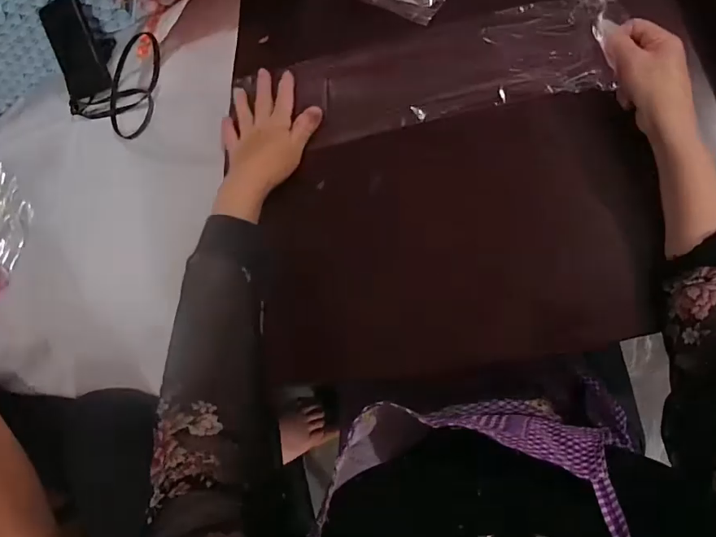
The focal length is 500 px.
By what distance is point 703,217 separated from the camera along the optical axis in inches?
12.34

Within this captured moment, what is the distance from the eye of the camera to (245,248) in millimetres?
465

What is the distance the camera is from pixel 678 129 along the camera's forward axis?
12.18 inches

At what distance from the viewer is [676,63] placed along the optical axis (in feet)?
1.004

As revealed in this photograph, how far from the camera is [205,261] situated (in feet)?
1.449

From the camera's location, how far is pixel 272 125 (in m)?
0.511

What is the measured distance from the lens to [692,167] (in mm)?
309

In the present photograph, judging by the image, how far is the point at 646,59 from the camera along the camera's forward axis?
312mm

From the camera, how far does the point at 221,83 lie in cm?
58.8
